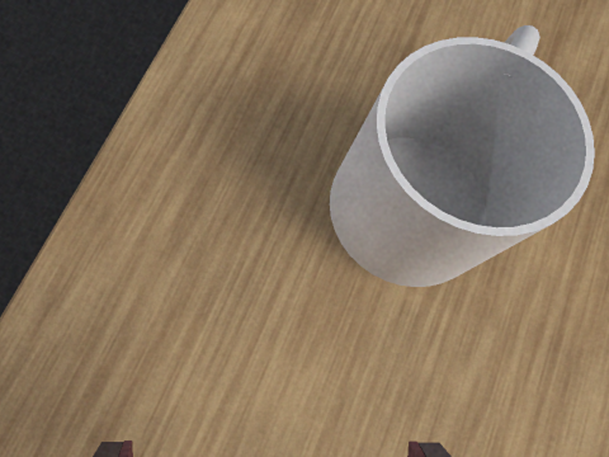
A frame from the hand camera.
To reach the mug at 462,158, the hand has to go right.
The remaining forward travel before the fingers are even with the mug at 462,158 is 14.8 cm.
The approach-axis offset between the TCP and the spot at pixel 445,386 is 10.0 cm.
Centering the tool tip on the spot at pixel 225,50 calls for a sideways translation of 1.4 cm to the left.
Along where the gripper points, the separation between its tips and the spot at pixel 386,90 is 7.5 cm.
Aiming the tool tip at the spot at pixel 386,90 without moving forward requires 4.6 cm to the right and 9.8 cm up.
